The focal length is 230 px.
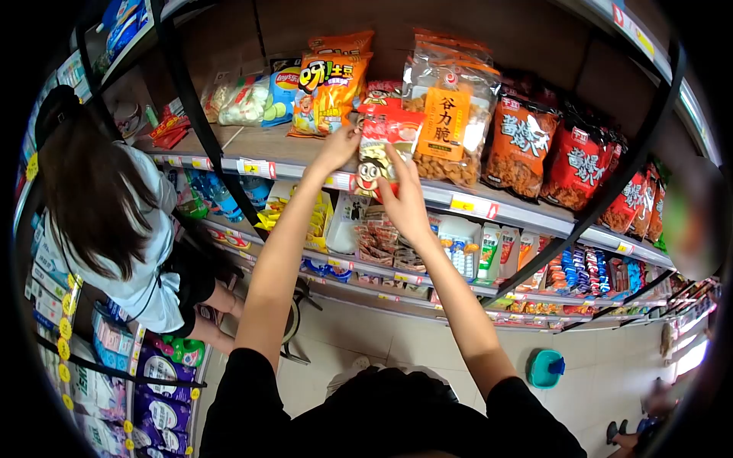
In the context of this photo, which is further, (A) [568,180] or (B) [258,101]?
(B) [258,101]

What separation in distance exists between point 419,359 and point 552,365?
1.037m

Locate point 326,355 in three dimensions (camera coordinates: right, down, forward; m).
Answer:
(-0.278, 0.787, 1.236)

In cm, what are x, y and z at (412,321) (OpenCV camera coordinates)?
(25.2, 60.7, 136.6)

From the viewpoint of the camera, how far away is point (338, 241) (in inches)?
33.42

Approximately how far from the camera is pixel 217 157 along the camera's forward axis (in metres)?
0.491

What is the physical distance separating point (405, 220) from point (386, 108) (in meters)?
0.207

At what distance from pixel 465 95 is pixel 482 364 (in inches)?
17.38

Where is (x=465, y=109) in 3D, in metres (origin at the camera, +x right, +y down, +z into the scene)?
(0.160, -0.199, 0.342)

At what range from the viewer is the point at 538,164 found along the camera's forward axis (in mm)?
339

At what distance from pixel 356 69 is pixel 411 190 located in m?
0.310

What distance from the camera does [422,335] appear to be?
1310 mm

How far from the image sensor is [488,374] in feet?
0.824

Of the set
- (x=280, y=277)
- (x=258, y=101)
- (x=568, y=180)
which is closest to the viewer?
(x=280, y=277)

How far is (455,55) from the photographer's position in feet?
1.196

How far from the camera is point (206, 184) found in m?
0.778

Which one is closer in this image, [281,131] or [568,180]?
[568,180]

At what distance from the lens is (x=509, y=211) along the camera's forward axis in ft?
1.322

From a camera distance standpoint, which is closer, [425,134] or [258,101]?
[425,134]

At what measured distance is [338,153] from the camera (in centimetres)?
36.2

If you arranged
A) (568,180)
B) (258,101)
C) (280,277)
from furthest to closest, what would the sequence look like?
(258,101) → (568,180) → (280,277)

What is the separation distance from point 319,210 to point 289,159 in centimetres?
25.0

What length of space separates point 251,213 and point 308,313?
2.872 feet
